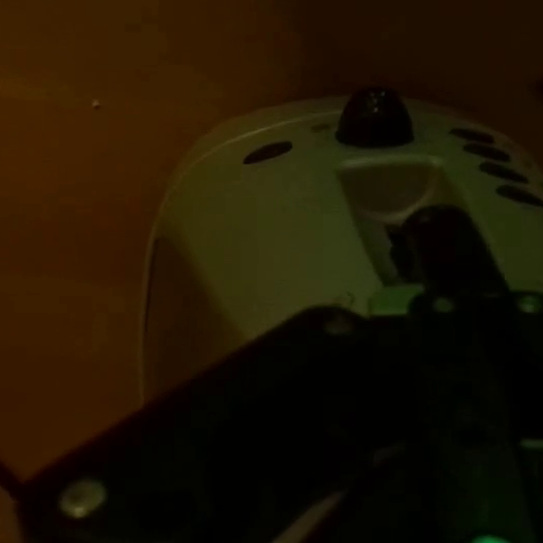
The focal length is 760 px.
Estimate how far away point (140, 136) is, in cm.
31.2
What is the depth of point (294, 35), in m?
0.305
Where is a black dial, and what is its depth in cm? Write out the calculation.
Pixel: (375, 119)
Edge pixels: (340, 117), (410, 117)
Size in pixels = 410 - 340 = 70 px
Real size ≈ 2.4 cm
Depth = focal length × real size / size in pixels = 760 × 2.4 / 70 = 26.1 cm
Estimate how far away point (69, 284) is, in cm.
33.2
